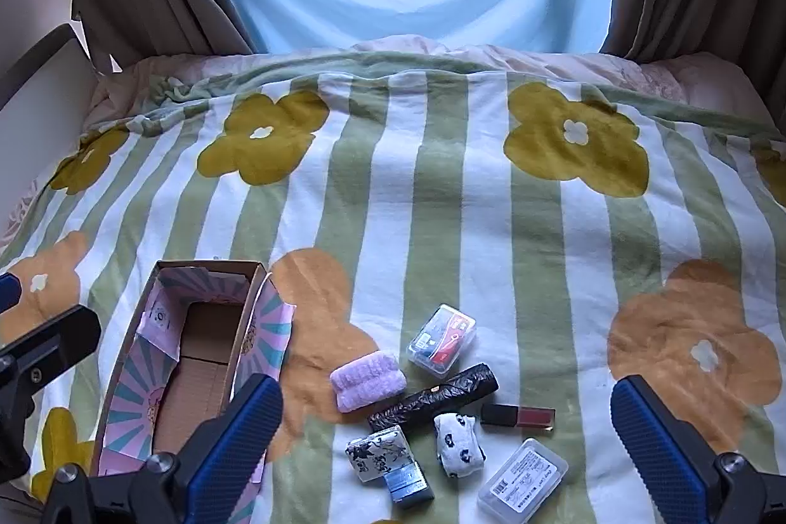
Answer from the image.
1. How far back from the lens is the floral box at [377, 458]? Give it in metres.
0.364 m
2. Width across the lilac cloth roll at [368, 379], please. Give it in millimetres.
50 mm
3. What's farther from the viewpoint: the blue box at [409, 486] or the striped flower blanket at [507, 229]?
the striped flower blanket
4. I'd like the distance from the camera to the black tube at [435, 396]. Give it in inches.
16.0 in
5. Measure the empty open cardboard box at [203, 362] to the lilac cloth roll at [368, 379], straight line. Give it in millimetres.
238 mm
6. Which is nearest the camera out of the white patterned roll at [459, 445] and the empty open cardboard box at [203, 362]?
the white patterned roll
